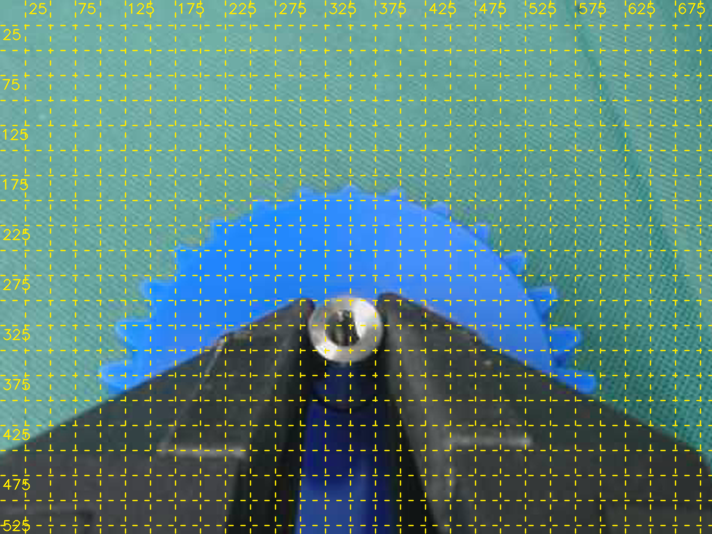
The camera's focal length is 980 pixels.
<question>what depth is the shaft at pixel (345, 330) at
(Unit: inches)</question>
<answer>6.2 inches</answer>
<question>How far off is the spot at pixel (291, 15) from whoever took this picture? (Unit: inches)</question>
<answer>9.0 inches</answer>
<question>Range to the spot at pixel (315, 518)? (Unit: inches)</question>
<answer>5.9 inches</answer>
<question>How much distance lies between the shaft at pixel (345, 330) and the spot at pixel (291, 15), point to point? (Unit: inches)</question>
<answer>4.0 inches</answer>
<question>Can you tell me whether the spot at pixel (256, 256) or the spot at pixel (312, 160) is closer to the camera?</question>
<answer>the spot at pixel (256, 256)</answer>
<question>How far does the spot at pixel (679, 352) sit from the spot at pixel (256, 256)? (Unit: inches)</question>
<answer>3.3 inches</answer>
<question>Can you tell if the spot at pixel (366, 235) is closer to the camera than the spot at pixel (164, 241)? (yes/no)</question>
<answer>yes</answer>
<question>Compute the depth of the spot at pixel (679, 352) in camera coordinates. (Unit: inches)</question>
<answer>7.4 inches</answer>
